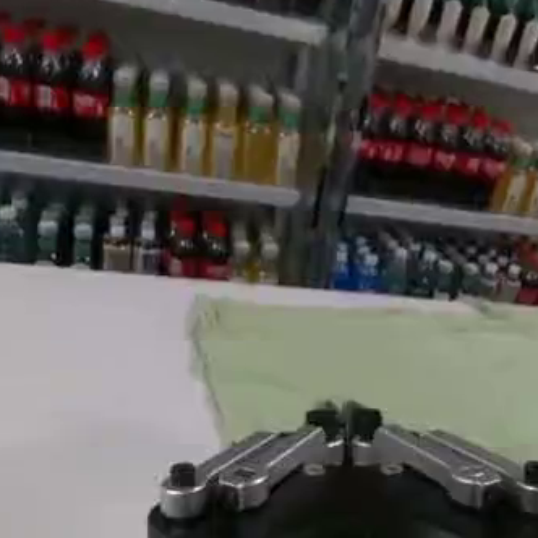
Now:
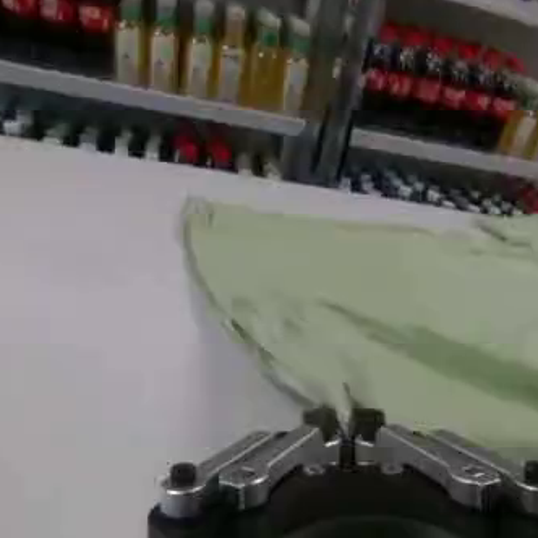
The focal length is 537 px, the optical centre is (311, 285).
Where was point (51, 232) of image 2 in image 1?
[53, 387]
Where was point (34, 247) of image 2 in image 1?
[37, 410]
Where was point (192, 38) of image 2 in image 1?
[185, 119]
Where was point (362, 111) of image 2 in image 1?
[355, 178]
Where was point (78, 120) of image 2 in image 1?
[72, 200]
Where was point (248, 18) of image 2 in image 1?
[240, 96]
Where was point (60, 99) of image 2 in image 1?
[55, 182]
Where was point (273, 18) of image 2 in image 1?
[264, 95]
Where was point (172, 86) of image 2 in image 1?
[166, 165]
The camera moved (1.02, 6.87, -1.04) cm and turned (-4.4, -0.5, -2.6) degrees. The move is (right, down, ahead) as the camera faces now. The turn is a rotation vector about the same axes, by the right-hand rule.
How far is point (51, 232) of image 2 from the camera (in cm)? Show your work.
Same point in image 1: (53, 387)
Lens distortion: small
Corrected for the turn = (53, 387) rotated by (4.4, 0.5, 2.6) degrees = (58, 333)
Shift in y = 333 − 232 = 101 px
Pixels from centre = 333 − 285 = 48 px
Depth = (focal length × move down − pixels from centre × move ahead) ÷ shift = (537 × 6.87 − 48 × (-1.04)) ÷ 101 = (3689.19 − (-49.92)) ÷ 101 = 3739.11 ÷ 101 = 37.0 cm
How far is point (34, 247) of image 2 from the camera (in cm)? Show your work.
Same point in image 1: (37, 410)
Lens distortion: small
Corrected for the turn = (37, 410) rotated by (4.4, 0.5, 2.6) degrees = (42, 355)
Shift in y = 355 − 247 = 108 px
Pixels from centre = 355 − 285 = 70 px
Depth = (focal length × move down − pixels from centre × move ahead) ÷ shift = (537 × 6.87 − 70 × (-1.04)) ÷ 108 = (3689.19 − (-72.8)) ÷ 108 = 3761.99 ÷ 108 = 34.8 cm
